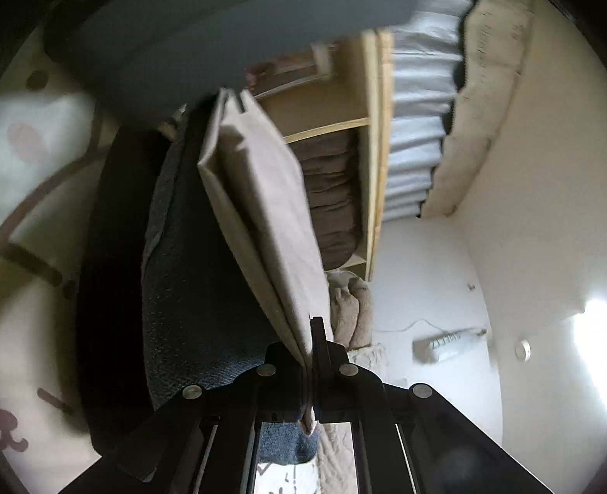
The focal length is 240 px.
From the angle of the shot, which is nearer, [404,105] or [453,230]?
[404,105]

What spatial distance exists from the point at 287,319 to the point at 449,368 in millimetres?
1332

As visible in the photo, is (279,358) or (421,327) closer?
(279,358)

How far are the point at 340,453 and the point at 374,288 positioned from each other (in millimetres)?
844

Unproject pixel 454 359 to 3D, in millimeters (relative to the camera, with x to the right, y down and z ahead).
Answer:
(810, 587, 985)

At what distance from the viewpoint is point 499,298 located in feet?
2.832

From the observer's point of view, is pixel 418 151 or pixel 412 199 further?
pixel 412 199

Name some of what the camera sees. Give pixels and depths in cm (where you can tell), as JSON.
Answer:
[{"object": "cloth", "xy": [264, 212]}, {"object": "power strip", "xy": [446, 344], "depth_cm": 98.1}]

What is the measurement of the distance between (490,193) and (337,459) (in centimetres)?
126.9

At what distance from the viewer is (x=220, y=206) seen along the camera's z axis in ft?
0.268

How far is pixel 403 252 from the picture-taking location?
126.1 cm

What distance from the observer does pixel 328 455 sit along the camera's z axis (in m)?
0.603

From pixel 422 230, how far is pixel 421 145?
0.660 m

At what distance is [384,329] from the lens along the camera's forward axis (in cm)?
113.6

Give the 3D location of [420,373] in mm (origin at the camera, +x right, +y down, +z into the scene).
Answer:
(607, 646, 1005)

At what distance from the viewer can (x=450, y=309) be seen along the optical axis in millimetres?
1087

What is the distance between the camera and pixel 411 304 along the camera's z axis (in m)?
1.151

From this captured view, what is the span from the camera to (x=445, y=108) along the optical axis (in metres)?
0.575
